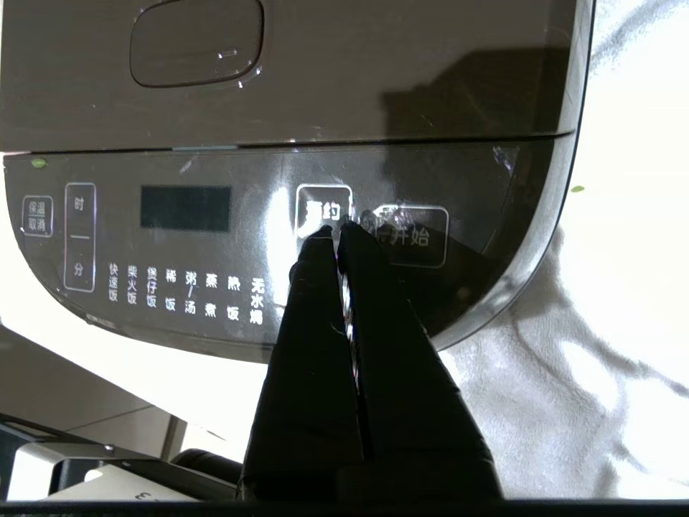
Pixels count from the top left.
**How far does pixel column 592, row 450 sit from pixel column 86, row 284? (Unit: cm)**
About 29.2 cm.

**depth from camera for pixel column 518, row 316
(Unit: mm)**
About 303 mm.

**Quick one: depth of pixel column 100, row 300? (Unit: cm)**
About 18.8 cm.

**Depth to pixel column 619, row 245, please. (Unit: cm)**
About 28.8 cm.

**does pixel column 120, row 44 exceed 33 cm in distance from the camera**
No.

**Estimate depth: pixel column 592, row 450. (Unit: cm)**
About 28.5 cm.

